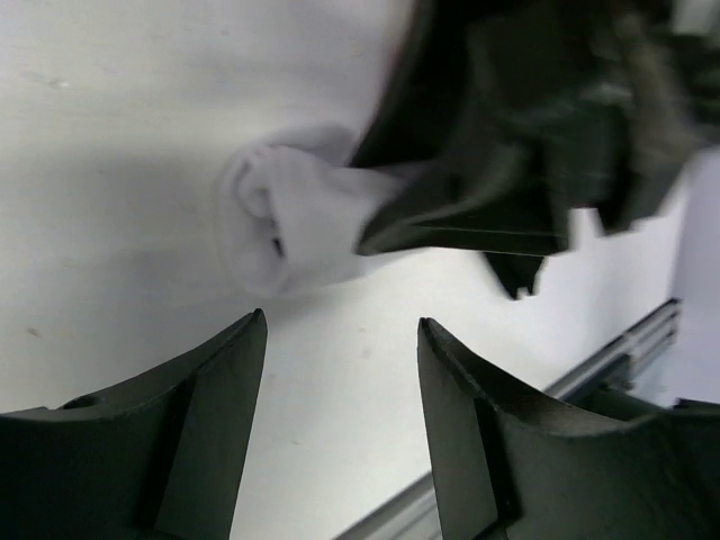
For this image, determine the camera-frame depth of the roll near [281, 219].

Close to 14.9 centimeters.

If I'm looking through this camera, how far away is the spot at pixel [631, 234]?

It's 46.3 centimeters away.

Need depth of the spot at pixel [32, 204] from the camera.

The camera is 13.2 centimeters from the spot at pixel [32, 204].

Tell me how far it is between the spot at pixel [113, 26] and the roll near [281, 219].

roughly 7.9 centimeters

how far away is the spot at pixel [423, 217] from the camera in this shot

Depth: 13.1 centimeters.

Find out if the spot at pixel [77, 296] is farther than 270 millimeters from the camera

no

